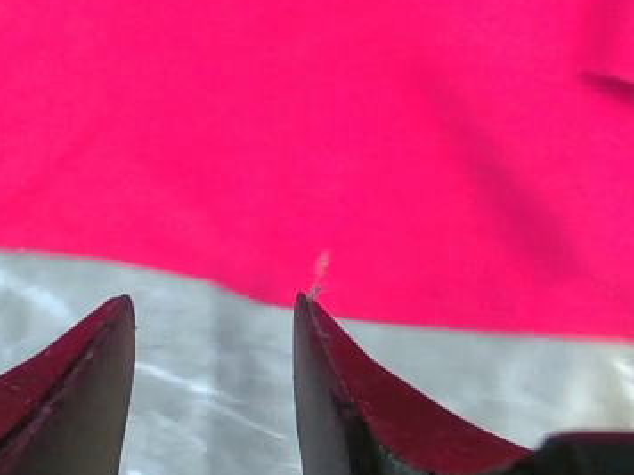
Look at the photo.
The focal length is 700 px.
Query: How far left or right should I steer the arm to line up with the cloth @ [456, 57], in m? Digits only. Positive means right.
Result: 0.065
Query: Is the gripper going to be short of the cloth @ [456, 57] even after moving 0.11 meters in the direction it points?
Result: no
